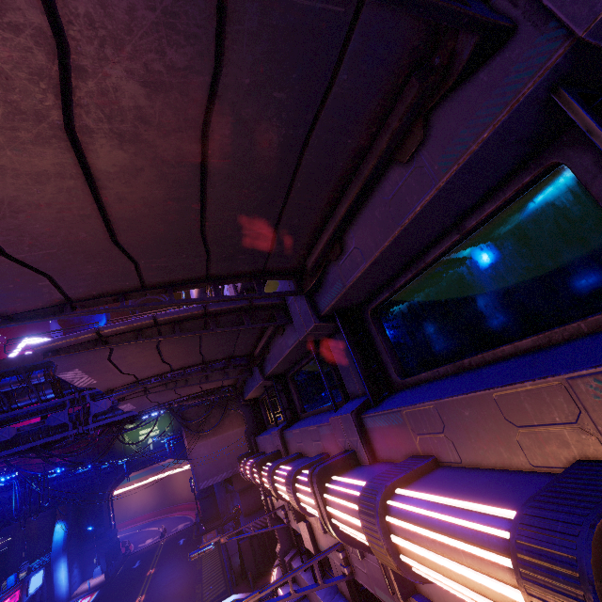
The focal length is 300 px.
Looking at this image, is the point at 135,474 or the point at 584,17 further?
the point at 135,474

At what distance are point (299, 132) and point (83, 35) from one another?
1535 mm

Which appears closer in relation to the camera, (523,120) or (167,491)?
(523,120)

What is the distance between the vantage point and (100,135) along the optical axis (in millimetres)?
2139

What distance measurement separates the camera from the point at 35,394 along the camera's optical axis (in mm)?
19172

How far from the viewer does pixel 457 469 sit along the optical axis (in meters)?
2.96

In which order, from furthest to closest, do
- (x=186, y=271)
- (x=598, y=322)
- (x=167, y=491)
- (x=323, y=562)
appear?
(x=167, y=491), (x=323, y=562), (x=186, y=271), (x=598, y=322)

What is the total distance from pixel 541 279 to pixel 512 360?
0.77 m

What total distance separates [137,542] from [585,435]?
235 feet

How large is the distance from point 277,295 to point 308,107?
2.77m

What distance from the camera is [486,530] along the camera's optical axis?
192 centimetres

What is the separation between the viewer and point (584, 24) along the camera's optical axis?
153 cm

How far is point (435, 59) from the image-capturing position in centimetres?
220

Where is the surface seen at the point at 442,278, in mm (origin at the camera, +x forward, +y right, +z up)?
(3613, 1699, 265)

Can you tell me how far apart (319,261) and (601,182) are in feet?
9.68

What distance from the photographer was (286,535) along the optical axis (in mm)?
12367

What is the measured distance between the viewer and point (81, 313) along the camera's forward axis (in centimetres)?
379

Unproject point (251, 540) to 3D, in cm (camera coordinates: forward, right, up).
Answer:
(2436, -400, -1937)

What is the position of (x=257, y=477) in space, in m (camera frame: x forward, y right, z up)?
(9.44, -1.37, -5.53)

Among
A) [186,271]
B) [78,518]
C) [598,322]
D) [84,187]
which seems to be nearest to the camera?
[598,322]

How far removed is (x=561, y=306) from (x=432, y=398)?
4.78 ft

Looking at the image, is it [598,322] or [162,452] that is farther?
[162,452]

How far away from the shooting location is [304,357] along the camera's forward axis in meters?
7.61
